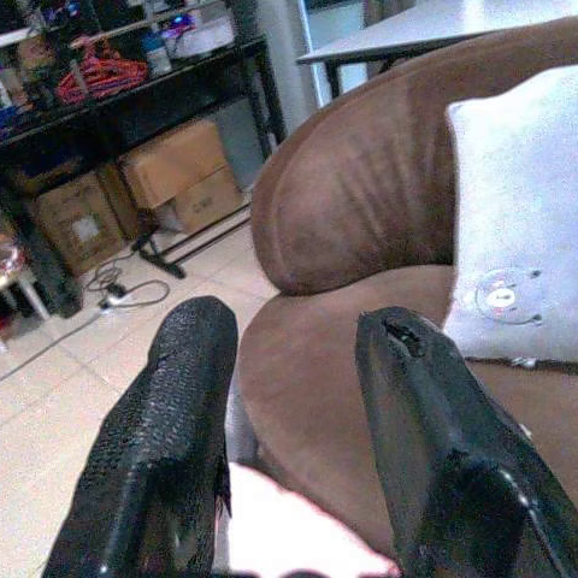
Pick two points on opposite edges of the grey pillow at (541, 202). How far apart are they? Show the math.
True size ≈ 40.8 cm
Endpoints: (541, 74), (541, 358)
Apparent size = 358 - 74 = 284 px
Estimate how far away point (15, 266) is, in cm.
184.7
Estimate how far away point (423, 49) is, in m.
1.056
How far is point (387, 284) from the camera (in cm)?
95.0
